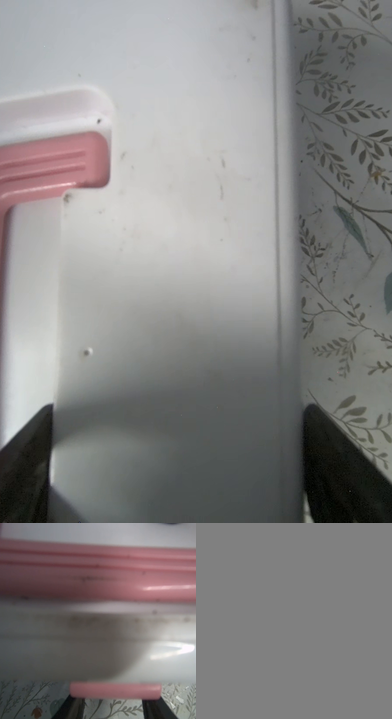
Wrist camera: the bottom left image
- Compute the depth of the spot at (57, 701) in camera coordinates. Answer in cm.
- 14.1 cm
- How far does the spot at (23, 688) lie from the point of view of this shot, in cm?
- 15.0 cm
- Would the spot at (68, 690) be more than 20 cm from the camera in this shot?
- no
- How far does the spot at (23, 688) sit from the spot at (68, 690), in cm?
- 5.6 cm
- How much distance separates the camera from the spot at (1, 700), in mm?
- 150 mm
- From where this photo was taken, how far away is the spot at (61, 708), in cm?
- 6.8 cm
